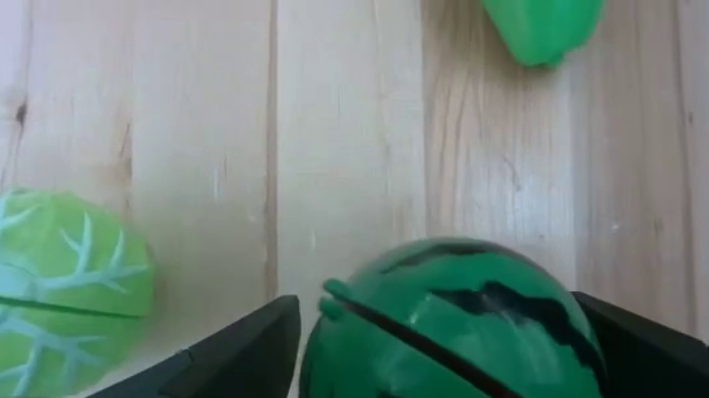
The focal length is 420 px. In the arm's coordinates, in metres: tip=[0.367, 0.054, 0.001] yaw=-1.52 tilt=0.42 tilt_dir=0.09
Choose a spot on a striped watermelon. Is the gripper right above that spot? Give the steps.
Striped watermelon: pixel (449, 358)
Where the gripper would land: (432, 308)
Gap right in the image: about -0.001 m
Gap up in the image: about -0.002 m
Image right, in the arm's axes = (cos(yaw), sin(yaw)) = (cos(-1.52), sin(-1.52)) = (0.051, -0.999)
Image up, in the arm's axes = (-sin(yaw), cos(yaw)) = (0.999, 0.051)
Move = gap right * image right + gap up * image up = -0.001 * (0.051, -0.999) + (-0.002) * (0.999, 0.051) = (-0.002, 0.001) m
Goal = tip + move = (0.367, 0.054) + (-0.002, 0.001) = (0.365, 0.055) m
Length of the move = sqrt((-0.002)^2 + 0.001^2) = 0.002 m
Lined up (within 0.02 m)? 0.002 < 0.02, so yes
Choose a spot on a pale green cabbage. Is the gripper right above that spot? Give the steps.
Pale green cabbage: pixel (39, 293)
Where the gripper would land: (432, 308)
Gap right in the image: about -0.079 m
Gap up in the image: about 0.006 m
Image right, in the arm's axes = (cos(yaw), sin(yaw)) = (cos(-1.52), sin(-1.52)) = (0.051, -0.999)
Image up, in the arm's axes = (-sin(yaw), cos(yaw)) = (0.999, 0.051)
Move = gap right * image right + gap up * image up = -0.079 * (0.051, -0.999) + 0.006 * (0.999, 0.051) = (0.002, 0.079) m
Goal = tip + move = (0.367, 0.054) + (0.002, 0.079) = (0.369, 0.133) m
Length of the move = sqrt(0.002^2 + 0.079^2) = 0.079 m
Lined up (within 0.02 m)? 0.079 >= 0.02, so no
